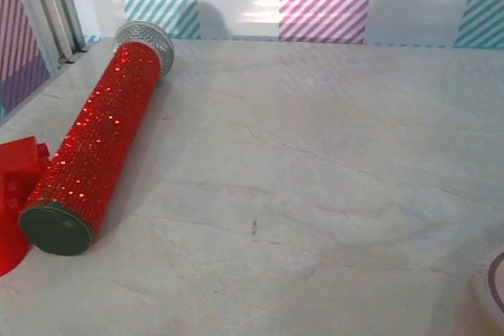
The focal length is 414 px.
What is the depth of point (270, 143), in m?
0.289
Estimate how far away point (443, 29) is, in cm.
39.4
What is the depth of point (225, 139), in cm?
29.4
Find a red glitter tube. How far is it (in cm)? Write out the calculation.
Location: (99, 142)
Edge pixels: (72, 125), (128, 152)
Size in the image = √((128 − 72)² + (152 − 125)²) = 62 px
True size ≈ 3.6 cm
Distance from the camera = focal length × true size / size in the image = 414 × 3.6 / 62 = 24.0 cm
